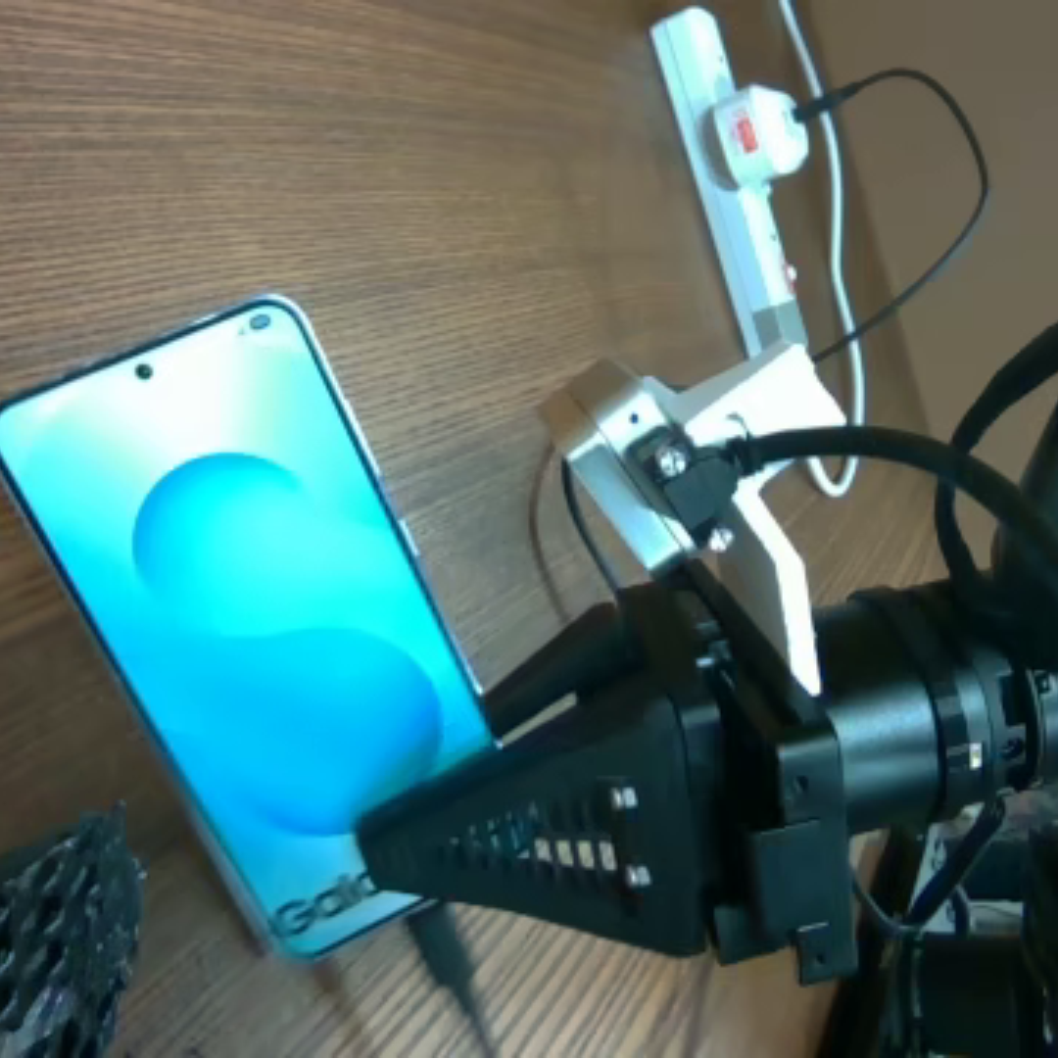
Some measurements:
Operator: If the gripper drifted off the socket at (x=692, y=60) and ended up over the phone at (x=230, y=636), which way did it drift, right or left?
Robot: left
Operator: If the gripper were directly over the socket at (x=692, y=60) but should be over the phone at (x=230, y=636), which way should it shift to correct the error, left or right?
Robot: left
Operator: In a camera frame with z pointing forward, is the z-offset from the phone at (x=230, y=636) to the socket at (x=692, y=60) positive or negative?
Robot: positive
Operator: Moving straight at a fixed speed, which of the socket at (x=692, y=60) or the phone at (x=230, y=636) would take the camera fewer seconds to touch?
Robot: the phone
